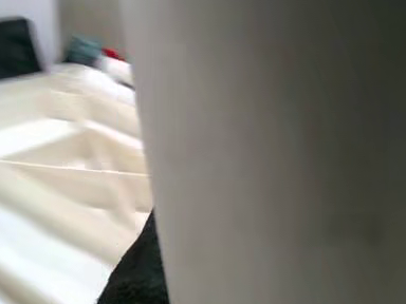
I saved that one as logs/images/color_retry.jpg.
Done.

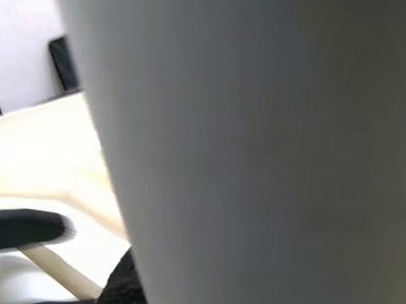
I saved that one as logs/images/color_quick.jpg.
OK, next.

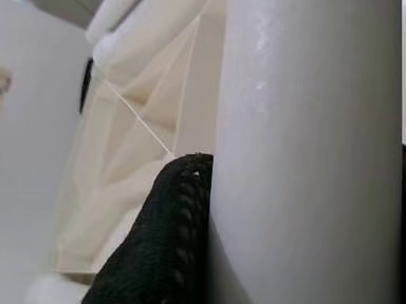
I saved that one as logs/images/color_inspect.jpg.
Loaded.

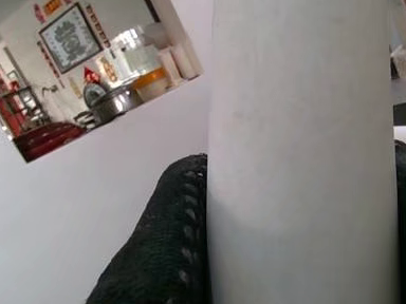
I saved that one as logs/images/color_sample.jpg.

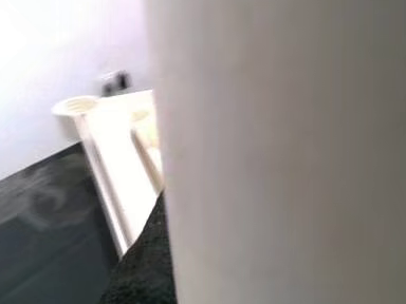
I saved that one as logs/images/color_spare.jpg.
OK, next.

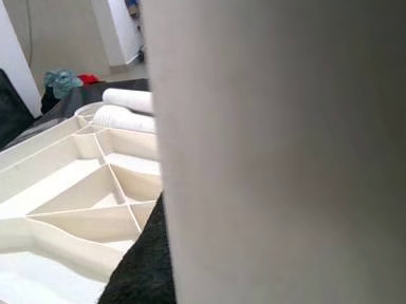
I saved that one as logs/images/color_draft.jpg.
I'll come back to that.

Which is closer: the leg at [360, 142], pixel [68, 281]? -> the leg at [360, 142]
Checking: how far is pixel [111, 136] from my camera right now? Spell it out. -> fifty-six centimetres
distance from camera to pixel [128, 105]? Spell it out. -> sixty-one centimetres
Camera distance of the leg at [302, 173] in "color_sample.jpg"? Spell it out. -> seven centimetres
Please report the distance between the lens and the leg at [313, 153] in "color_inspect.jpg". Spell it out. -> six centimetres
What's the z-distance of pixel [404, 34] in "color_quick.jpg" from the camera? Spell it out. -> four centimetres
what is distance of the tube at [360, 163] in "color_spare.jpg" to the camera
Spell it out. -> five centimetres
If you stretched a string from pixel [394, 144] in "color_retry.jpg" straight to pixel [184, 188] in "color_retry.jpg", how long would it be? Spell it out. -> three centimetres
